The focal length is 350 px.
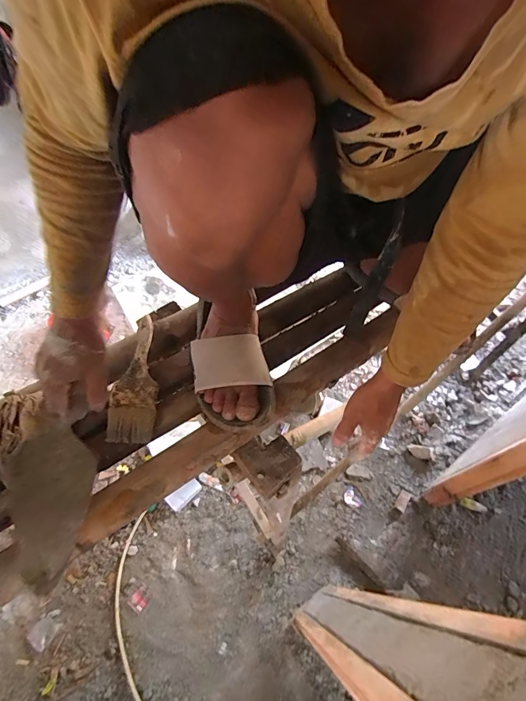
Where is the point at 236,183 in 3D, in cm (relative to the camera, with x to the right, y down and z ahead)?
(-1.4, -8.6, 18.3)

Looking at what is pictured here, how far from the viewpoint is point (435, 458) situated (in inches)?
84.16

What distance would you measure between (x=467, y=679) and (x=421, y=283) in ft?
1.662

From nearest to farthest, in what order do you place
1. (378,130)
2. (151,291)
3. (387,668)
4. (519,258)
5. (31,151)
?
(378,130), (519,258), (31,151), (387,668), (151,291)

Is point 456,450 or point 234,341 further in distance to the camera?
point 456,450

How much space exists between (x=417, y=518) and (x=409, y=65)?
223.6 centimetres

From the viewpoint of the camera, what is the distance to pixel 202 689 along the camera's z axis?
159.9 cm

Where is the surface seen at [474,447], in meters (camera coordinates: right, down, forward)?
(1.193, 0.547, 2.000)

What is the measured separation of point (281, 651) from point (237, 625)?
0.768ft

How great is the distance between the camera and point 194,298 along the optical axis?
112.29 inches

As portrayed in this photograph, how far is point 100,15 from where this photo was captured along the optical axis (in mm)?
165

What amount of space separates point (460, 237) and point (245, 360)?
282mm

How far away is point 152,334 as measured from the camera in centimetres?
55.4

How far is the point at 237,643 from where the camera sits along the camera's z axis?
1702mm

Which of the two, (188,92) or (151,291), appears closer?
(188,92)

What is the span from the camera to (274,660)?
1653 millimetres

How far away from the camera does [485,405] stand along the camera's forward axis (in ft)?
7.746

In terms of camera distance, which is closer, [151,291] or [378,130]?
[378,130]

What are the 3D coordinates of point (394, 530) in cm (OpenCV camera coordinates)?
(73.2, 100.7, 198.0)

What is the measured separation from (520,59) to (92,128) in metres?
0.285

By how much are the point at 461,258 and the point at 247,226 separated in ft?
0.788

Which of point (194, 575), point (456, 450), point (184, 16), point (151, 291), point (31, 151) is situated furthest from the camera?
point (151, 291)

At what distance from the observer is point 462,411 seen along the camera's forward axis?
2.344 meters
